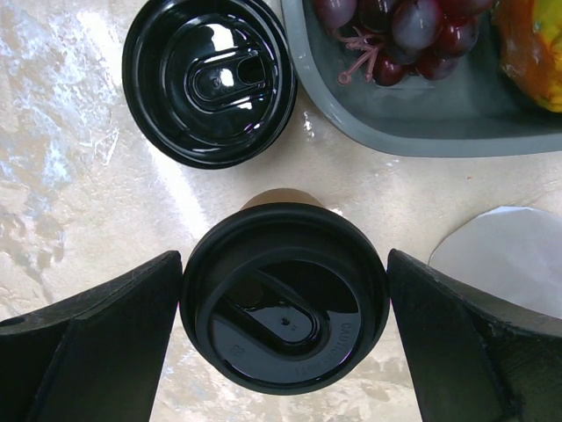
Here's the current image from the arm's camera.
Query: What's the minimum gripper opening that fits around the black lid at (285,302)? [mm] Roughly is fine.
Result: 81
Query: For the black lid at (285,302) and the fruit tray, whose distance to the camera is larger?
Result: fruit tray
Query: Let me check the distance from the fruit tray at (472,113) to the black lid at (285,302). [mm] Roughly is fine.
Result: 165
